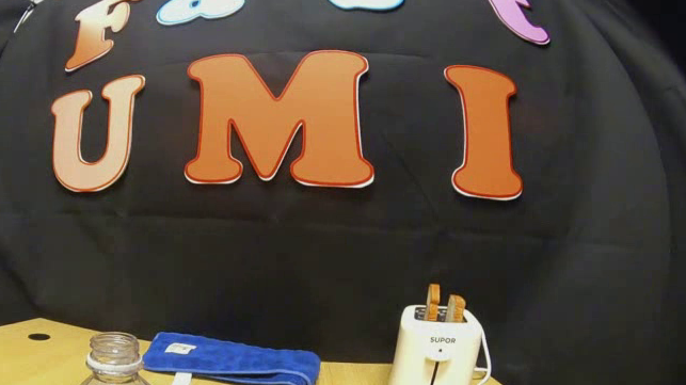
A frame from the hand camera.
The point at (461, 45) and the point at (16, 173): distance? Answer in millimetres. I get 1035 millimetres.
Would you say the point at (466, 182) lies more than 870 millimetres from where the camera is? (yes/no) no
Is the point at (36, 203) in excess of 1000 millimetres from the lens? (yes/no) no
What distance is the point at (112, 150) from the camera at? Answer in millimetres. 567 millimetres, roughly.
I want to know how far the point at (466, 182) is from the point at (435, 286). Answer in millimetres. Around 205 millimetres, point to point.
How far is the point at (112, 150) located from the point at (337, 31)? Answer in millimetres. About 529 millimetres.
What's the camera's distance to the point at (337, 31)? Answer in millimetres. Maybe 617 millimetres.
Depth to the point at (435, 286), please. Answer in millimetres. 470 millimetres from the camera.
